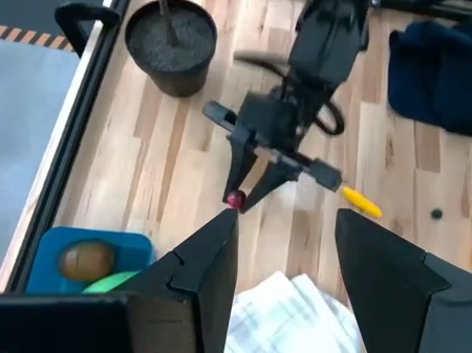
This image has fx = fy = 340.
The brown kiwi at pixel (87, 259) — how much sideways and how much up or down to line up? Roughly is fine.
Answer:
left: 22 cm, then down: 18 cm
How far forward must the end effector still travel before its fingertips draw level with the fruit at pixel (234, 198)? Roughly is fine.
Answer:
27 cm
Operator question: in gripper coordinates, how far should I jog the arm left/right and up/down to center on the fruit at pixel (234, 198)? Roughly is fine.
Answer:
left: 4 cm, then down: 12 cm
